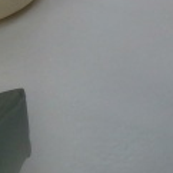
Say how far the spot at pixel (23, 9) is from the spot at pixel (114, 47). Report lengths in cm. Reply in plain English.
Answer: I'd say 9.0 centimeters.
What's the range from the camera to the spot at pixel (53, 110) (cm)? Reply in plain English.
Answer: The depth is 17.1 centimeters.
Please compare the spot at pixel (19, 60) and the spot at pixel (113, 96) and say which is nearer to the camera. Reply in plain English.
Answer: I'd say the spot at pixel (113, 96).
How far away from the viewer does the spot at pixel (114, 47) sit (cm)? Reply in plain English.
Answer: The depth is 19.8 centimeters.
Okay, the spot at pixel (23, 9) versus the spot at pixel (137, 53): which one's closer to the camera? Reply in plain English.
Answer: The nearer one is the spot at pixel (137, 53).
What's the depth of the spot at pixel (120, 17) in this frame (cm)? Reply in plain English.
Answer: About 21.8 centimeters.
